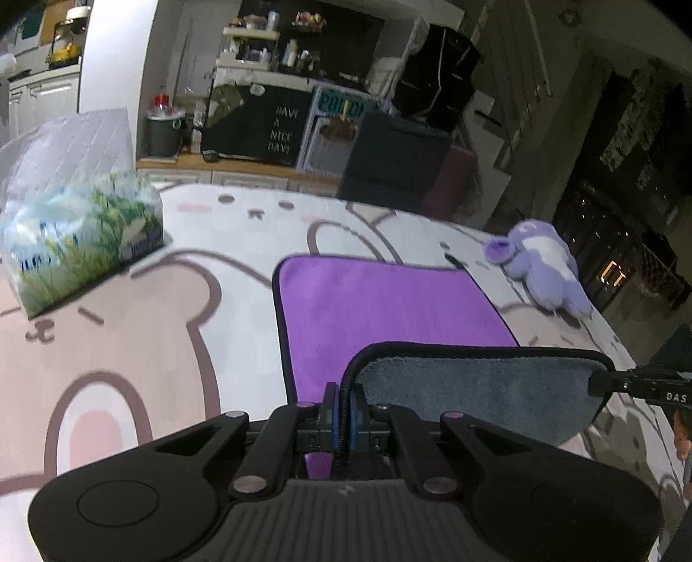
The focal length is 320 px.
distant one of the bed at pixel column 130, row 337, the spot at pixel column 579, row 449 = spot at pixel column 579, row 449
